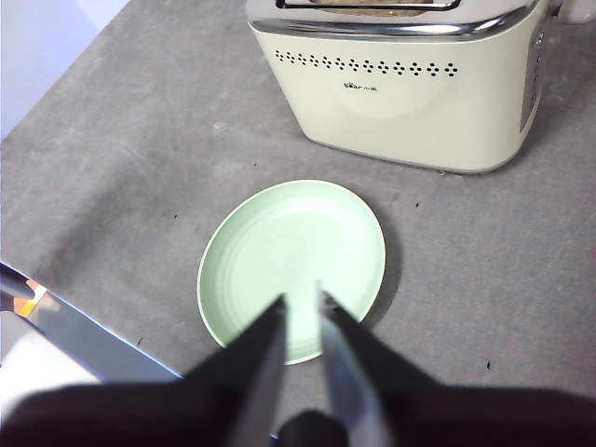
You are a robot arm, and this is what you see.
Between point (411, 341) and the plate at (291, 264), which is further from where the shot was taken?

the plate at (291, 264)

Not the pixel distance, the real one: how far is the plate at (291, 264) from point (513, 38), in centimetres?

Best guess: 27.3 centimetres.

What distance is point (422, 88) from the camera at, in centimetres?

Approximately 33.5 centimetres.

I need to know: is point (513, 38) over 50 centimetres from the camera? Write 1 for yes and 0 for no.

0

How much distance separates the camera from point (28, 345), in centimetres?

About 51.7 centimetres.

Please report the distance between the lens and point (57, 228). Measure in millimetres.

About 599 millimetres from the camera.

